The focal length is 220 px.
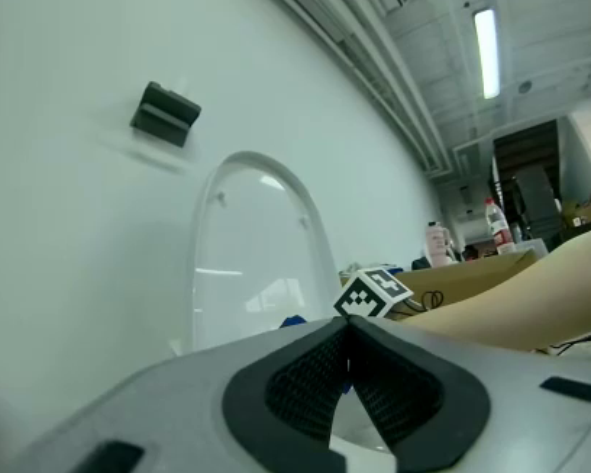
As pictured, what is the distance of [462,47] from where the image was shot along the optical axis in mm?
1364

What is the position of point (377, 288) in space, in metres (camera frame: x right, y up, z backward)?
(0.095, -0.063, -0.248)

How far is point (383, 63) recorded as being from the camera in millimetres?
1518

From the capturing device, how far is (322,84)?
4.367 ft

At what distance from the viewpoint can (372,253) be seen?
134.4cm

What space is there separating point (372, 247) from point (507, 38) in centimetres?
269.5

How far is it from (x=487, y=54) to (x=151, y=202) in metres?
2.77

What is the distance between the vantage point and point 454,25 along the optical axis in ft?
3.88

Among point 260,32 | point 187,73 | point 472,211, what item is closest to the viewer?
point 187,73

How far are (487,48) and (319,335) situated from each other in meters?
2.65

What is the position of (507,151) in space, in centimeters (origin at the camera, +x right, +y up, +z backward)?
(361.0, 140.0, -249.4)

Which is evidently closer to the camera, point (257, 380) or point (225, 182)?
point (257, 380)

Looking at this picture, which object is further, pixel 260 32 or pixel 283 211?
pixel 260 32

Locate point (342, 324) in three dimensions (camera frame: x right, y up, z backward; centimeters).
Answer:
(2.1, -4.2, -10.1)

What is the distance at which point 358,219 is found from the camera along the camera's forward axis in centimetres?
130.0

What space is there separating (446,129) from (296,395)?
3865mm

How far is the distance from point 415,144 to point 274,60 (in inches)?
101.14

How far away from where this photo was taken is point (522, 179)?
2111 millimetres

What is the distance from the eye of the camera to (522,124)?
2.01 m

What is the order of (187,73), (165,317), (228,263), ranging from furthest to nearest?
1. (187,73)
2. (165,317)
3. (228,263)

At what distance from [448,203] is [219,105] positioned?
4.62 metres

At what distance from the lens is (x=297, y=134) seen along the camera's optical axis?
3.390 ft

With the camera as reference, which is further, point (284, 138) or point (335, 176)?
point (335, 176)
